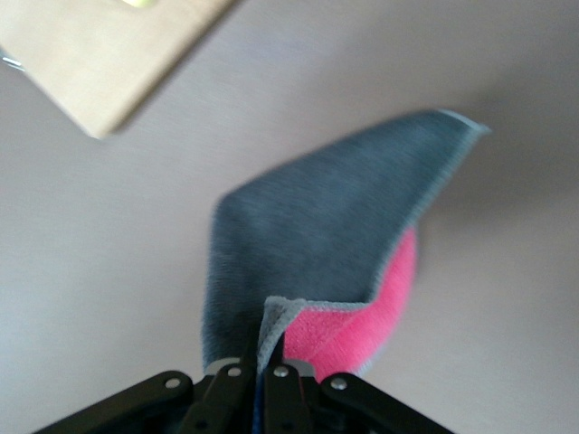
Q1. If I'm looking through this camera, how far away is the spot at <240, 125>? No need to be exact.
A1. 0.23 m

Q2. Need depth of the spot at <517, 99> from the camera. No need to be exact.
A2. 0.20 m

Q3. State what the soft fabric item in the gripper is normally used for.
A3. A cloth like this is normally used for wiping and cleaning surfaces.

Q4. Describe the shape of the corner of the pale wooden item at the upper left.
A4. It is a rounded corner between two straight edges.

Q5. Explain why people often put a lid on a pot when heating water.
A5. A lid keeps heat and steam in, so the water boils faster.

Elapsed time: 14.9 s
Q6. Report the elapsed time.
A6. The elapsed time is 14.9 s.

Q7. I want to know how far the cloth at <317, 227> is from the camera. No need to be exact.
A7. 0.23 m

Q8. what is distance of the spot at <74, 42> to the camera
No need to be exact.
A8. 0.20 m

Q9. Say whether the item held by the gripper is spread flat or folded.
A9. It is folded over, with its two differently coloured sides showing.

